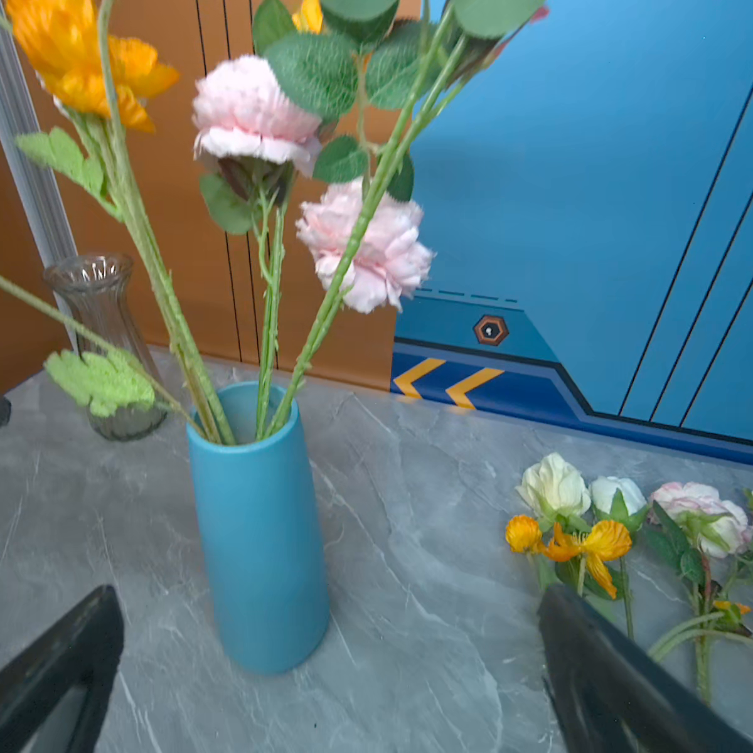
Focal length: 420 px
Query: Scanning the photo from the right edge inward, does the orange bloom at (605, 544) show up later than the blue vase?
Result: no
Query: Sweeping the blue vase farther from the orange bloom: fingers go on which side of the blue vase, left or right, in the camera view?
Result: right
